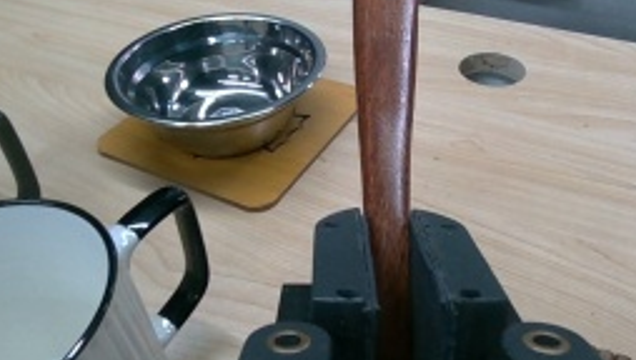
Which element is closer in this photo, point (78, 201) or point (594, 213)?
point (594, 213)

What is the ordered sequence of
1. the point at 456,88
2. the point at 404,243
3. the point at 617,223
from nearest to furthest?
the point at 404,243 < the point at 617,223 < the point at 456,88

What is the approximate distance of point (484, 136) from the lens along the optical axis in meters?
0.353

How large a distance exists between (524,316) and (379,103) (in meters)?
0.193

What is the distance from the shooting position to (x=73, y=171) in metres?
0.353

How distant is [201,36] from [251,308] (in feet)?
0.699

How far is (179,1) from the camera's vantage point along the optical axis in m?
0.541

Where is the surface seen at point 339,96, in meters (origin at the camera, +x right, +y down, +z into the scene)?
(0.016, -0.059, 0.392)

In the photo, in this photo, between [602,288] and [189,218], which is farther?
[602,288]

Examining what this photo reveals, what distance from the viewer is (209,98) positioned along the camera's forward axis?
0.374 m

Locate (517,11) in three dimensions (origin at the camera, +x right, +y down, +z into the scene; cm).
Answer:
(65.0, -54.8, 178.2)

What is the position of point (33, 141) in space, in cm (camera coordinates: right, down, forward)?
(-19.4, -2.6, 38.0)

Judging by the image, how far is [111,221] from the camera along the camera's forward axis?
1.037 feet

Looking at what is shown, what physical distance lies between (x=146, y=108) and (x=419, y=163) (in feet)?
0.562

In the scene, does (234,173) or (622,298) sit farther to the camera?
(234,173)

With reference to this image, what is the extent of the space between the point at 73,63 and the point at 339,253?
1.440 feet

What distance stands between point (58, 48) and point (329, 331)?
48.4 cm

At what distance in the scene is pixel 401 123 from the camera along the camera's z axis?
9.3 cm

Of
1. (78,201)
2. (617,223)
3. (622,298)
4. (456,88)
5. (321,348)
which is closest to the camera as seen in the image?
(321,348)

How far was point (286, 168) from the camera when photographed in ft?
1.099

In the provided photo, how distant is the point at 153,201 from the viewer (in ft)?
0.662

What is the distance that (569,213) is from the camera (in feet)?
0.971

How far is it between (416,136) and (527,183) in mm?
78
